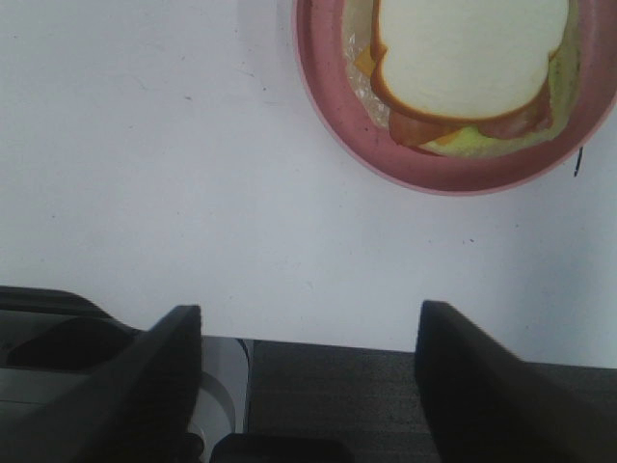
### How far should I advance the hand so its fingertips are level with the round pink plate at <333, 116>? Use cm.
21.1 cm

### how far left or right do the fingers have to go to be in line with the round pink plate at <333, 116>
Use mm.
right 20 mm

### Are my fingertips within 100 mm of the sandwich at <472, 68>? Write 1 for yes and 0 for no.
0

